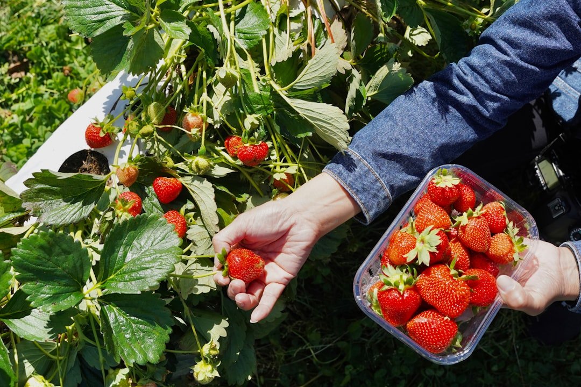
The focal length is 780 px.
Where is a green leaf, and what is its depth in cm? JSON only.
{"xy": [62, 196], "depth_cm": 75.5}
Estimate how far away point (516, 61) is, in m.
0.716
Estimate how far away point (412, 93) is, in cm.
76.2
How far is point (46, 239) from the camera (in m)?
0.688
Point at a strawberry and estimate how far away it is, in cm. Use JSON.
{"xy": [397, 296], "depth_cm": 71.7}
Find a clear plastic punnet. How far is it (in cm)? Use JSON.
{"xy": [468, 317], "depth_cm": 74.7}
